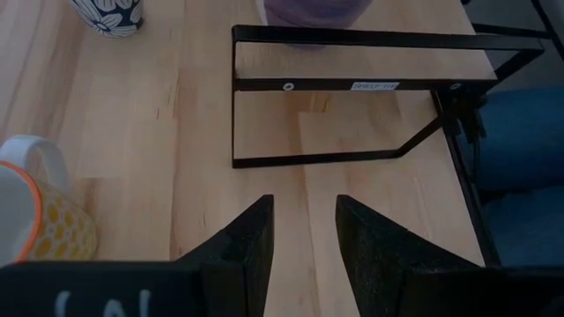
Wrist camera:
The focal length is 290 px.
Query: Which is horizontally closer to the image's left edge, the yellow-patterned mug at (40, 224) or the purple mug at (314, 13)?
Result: the yellow-patterned mug
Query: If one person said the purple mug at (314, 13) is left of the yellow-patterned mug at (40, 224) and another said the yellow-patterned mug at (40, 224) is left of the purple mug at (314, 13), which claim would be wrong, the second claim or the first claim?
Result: the first claim
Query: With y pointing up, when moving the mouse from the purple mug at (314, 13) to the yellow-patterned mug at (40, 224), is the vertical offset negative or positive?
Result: negative
